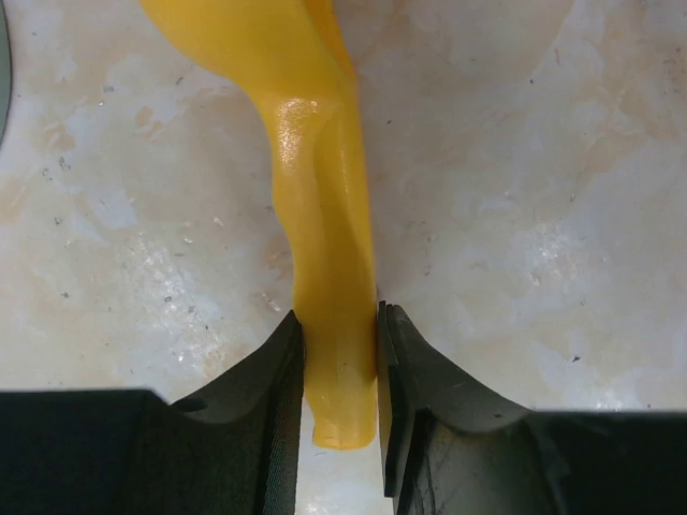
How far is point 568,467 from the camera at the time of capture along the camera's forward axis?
3.2 centimetres

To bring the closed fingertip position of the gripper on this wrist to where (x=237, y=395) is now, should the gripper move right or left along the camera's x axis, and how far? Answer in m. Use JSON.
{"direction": "left", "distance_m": 0.019}

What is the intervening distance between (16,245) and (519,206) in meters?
0.167

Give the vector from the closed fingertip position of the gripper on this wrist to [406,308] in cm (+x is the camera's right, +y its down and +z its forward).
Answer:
(2.0, -0.2, 1.0)

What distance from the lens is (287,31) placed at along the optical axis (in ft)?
0.354

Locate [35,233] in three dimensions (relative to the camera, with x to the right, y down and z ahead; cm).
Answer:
(-10.2, -0.8, 15.4)

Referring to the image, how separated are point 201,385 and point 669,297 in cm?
16.7

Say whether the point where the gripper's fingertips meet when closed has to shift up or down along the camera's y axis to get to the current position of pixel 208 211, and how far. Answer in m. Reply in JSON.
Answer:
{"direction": "up", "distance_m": 0.034}

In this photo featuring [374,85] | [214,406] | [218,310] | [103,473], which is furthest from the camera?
[218,310]

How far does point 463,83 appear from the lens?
0.139m

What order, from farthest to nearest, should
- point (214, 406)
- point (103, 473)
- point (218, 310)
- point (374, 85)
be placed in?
point (218, 310) > point (374, 85) > point (214, 406) > point (103, 473)

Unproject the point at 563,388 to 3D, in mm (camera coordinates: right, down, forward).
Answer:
(80, 48, 167)

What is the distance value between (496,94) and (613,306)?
0.083 metres

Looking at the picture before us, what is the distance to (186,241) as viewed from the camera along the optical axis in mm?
154

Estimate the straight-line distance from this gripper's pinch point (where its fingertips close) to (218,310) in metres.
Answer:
0.046

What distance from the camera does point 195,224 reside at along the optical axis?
152 mm

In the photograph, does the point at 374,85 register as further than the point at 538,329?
No

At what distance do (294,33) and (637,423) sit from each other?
105 mm

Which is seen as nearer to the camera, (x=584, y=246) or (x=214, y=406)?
(x=214, y=406)

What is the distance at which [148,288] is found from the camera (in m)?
0.158

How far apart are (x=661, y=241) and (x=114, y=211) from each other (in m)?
0.181

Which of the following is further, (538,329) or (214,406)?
(538,329)

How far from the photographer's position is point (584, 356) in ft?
0.535

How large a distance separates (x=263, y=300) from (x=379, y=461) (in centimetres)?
7.7

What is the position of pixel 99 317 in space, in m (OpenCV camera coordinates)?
(-0.085, 0.021, 0.162)

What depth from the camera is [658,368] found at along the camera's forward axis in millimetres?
164

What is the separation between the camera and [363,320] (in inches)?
5.45
